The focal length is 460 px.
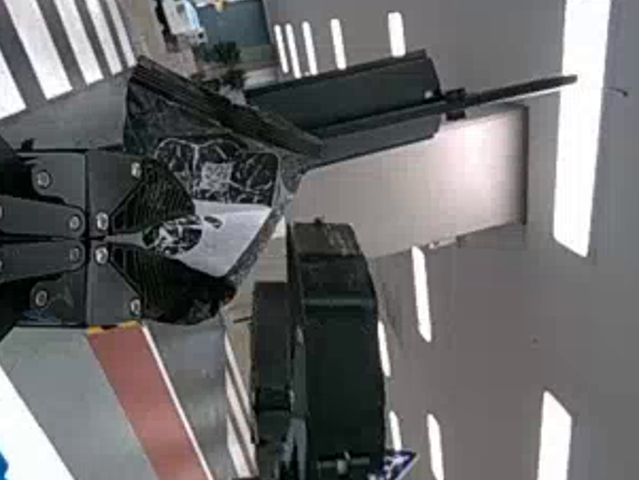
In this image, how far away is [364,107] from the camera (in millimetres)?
1667

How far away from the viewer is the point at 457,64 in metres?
3.27

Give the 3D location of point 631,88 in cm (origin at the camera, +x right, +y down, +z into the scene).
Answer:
(126.9, -61.9, 180.5)

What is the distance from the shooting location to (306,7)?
8.13m

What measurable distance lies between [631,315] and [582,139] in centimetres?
86.5

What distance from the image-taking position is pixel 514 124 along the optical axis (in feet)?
8.39

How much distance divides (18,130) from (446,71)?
2836mm

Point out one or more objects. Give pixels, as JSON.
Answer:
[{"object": "packet", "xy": [215, 181]}]

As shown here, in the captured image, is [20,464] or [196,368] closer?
[20,464]

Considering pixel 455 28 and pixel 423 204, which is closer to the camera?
pixel 423 204

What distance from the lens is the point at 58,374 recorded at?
7.232 feet

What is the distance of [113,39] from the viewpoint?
4.98m

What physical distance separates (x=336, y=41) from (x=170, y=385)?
5.08 metres

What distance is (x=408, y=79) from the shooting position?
1.69 meters

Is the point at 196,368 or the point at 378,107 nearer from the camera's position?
the point at 378,107

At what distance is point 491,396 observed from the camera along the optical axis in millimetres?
3944

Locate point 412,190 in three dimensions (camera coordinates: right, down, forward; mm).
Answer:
(532, -284, 2596)

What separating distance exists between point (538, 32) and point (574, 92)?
436 millimetres
